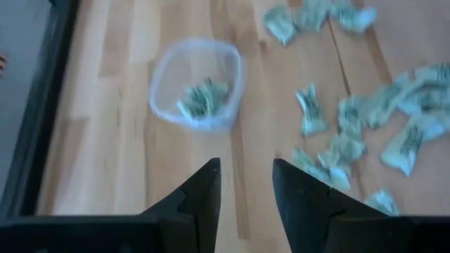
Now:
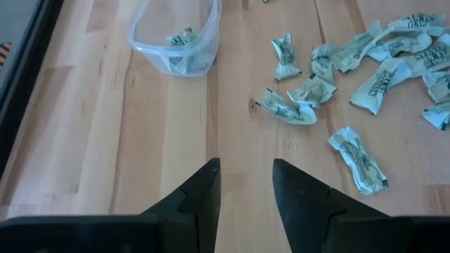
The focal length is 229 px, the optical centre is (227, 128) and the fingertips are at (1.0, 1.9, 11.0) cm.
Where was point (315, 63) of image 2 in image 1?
[342, 118]
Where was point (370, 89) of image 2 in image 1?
[402, 147]
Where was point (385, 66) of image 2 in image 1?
[415, 122]
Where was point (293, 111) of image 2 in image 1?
[324, 174]
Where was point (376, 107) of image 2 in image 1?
[409, 166]
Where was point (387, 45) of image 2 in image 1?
[416, 99]
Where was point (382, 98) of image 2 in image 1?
[415, 157]
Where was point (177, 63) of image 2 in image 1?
[199, 119]
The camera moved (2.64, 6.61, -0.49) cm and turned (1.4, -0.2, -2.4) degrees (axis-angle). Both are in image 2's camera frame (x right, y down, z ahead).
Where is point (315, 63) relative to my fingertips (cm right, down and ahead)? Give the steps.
Same point in image 1: (342, 118)
Lens distortion: small
With the camera's turn undone = (342, 118) rotated by (-1.4, 0.2, 2.4) degrees = (343, 128)
Disparity in y = 128 - 63 = 65 px
Pixels from centre = 128 - 128 = 0 px
Depth = (focal length · move down - pixels from centre · move ahead) / disparity = (229 · 6.61 - 0 · (-0.49)) / 65 = (1513.69 - 0) / 65 = 1513.69 / 65 = 23.3 cm
Right of the camera = (x - centre x) · depth / focal length = (315 - 227) · 23.3 / 229 = 9.0 cm
Down from the camera = (y - centre y) · depth / focal length = (63 - 128) · 23.3 / 229 = -6.6 cm
Offset = (right, down, depth) - fingertips = (9.0, -6.6, 23.3) - (1.0, 1.9, 11.0) = (8.0, -8.5, 12.3) cm
Is that point where the fingertips would close? no
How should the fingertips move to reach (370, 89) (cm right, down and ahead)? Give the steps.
Same point in image 1: (402, 147)
Lens distortion: small
With the camera's turn undone = (402, 147) rotated by (-1.4, 0.2, 2.4) degrees = (403, 160)
Disparity in y = 160 - 89 = 71 px
Pixels from centre = 160 - 128 = 32 px
Depth = (focal length · move down - pixels from centre · move ahead) / disparity = (229 · 6.61 - 32 · (-0.49)) / 71 = (1513.69 - (-15.68)) / 71 = 1529.37 / 71 = 21.5 cm
Right of the camera ≈ 13.7 cm
Down from the camera ≈ -3.7 cm
Offset = (right, down, depth) - fingertips = (13.7, -3.7, 21.5) - (1.0, 1.9, 11.0) = (12.7, -5.6, 10.5) cm
Is that point where the fingertips would close? no
